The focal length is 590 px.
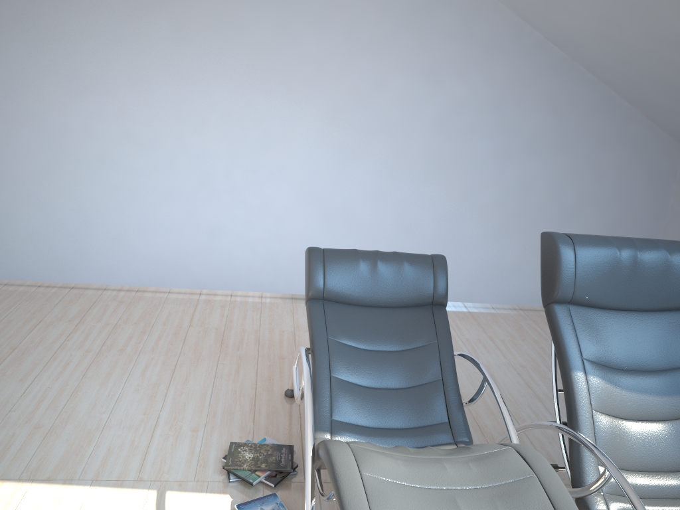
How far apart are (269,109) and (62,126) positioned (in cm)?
151

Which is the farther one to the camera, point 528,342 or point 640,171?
point 640,171

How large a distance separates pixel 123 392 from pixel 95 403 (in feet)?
0.56

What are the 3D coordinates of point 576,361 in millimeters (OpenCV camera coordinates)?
(942, 424, 2344)

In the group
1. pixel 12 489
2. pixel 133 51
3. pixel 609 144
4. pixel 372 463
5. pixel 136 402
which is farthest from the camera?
pixel 609 144

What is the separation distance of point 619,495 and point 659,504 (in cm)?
15

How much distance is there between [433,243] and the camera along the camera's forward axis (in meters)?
4.89

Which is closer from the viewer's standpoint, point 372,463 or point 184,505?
point 372,463

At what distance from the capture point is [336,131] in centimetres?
453

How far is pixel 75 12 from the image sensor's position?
4106 millimetres

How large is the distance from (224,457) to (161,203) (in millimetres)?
2388

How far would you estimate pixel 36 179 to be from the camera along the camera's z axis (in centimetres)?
441

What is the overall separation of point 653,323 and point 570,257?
0.49 meters

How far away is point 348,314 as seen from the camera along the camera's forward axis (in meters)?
2.91

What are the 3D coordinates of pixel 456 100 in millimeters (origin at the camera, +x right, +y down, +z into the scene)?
(902, -1195, 4557)

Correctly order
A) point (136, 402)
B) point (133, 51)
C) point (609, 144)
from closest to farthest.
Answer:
point (136, 402)
point (133, 51)
point (609, 144)

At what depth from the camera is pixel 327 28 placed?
14.1 feet

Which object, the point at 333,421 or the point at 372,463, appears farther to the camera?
the point at 333,421

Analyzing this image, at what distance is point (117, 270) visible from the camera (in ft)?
15.4

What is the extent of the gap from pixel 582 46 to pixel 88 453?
4016 millimetres

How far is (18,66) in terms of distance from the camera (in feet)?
13.7

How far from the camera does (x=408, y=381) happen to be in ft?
8.88

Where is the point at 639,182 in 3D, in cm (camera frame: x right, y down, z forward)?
(250, -60, 492)
